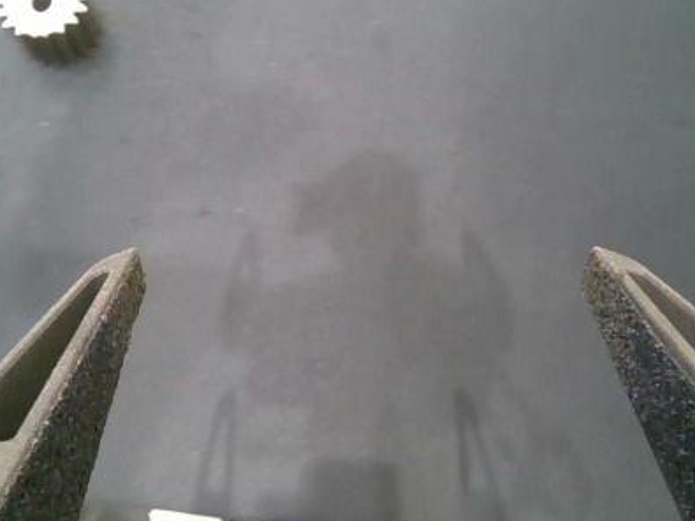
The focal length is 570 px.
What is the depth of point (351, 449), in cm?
24.9
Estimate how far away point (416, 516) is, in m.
0.241
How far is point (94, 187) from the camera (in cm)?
28.2
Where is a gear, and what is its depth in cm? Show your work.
Position in the image: (62, 30)
Opposite edges: (2, 19), (94, 19)
Span in the image = 94 − 2 = 92 px
Physical span ≈ 4.4 cm
Depth = focal length × physical span / span in the image = 570 × 4.4 / 92 = 27.3 cm
